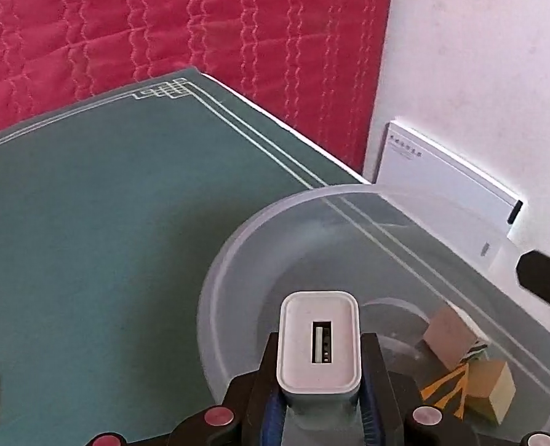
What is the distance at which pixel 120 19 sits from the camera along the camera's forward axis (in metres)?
0.486

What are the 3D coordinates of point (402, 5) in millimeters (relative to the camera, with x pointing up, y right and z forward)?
(524, 282, 759)

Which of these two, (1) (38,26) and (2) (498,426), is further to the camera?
(1) (38,26)

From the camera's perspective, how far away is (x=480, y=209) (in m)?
0.789

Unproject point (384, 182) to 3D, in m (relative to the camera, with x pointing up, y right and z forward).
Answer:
(0.117, 0.304, 1.034)

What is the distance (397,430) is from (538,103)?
77.1 cm

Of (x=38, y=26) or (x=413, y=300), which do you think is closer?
(x=413, y=300)

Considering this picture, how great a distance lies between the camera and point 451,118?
788mm

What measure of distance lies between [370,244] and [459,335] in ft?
0.360

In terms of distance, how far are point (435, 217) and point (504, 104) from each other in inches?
22.35

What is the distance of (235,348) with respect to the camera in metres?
0.191

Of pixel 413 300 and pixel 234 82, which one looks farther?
pixel 234 82

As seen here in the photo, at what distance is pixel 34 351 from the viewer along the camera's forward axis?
0.665 ft

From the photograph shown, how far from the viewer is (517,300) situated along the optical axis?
0.766ft

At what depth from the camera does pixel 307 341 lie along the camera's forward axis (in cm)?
9.5

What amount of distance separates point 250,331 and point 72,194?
0.227m

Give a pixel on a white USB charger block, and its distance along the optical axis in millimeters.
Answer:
(319, 345), 94 millimeters

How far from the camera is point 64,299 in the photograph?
23.6 cm
